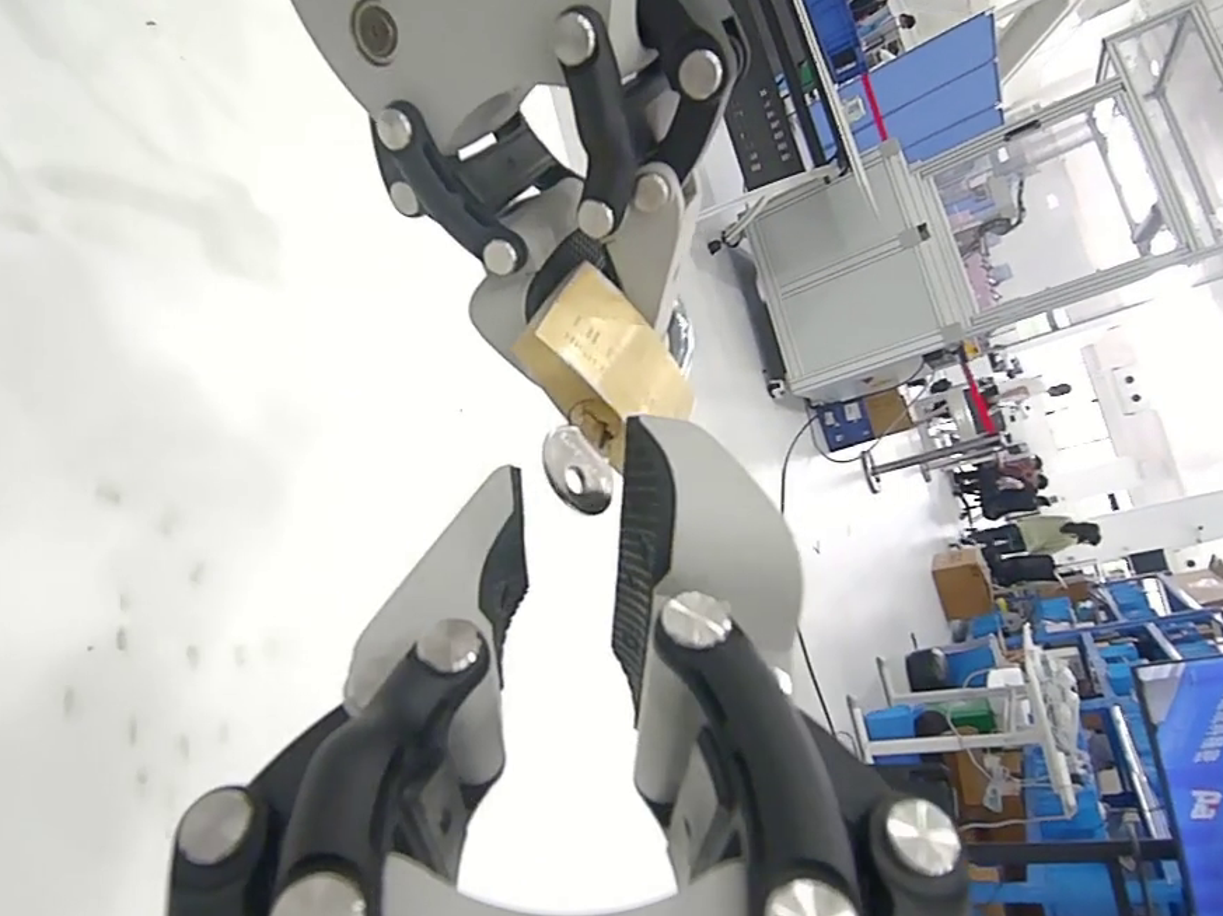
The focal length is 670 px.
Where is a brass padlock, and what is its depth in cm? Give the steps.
Position in the image: (587, 348)
Edge pixels: (563, 412), (650, 325)
Size in the image = √((650 - 563)² + (412 - 325)²) = 123 px
True size ≈ 2.8 cm
Depth = focal length × true size / size in the image = 670 × 2.8 / 123 = 15.3 cm
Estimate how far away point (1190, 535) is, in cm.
558.3
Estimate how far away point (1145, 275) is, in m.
2.488
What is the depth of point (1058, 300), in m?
2.661
